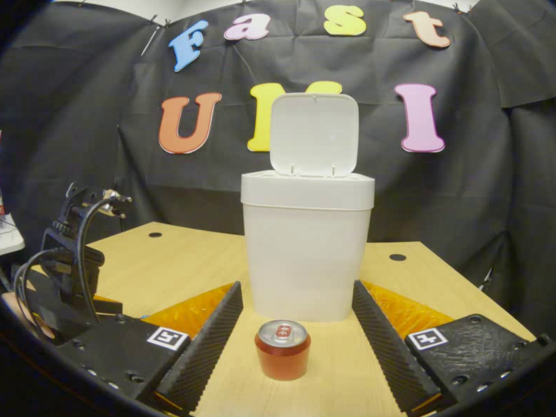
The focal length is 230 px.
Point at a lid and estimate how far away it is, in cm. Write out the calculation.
Pixel: (314, 122)
Endpoints: (270, 135), (358, 135)
Span in the image = 358 - 270 = 88 px
Physical span ≈ 19.2 cm
Distance from the camera = focal length · physical span / span in the image = 230 · 19.2 / 88 = 50.2 cm
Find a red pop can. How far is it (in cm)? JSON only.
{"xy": [283, 337], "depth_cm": 20.0}
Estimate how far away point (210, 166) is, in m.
0.835
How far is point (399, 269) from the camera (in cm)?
55.9
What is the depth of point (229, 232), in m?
0.856
